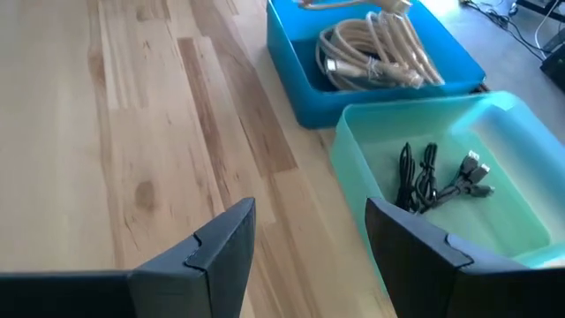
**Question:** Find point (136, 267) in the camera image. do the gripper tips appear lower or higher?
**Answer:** Higher.

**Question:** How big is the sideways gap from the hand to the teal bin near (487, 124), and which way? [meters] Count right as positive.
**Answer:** 0.259

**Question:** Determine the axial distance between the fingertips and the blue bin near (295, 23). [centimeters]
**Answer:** 34.0

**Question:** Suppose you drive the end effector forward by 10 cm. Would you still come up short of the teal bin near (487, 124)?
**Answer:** Yes.

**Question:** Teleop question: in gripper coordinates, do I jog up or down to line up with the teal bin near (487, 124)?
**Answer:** down

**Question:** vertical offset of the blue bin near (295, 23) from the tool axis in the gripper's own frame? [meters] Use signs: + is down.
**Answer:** -0.095

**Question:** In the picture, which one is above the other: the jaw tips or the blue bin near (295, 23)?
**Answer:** The blue bin near (295, 23).

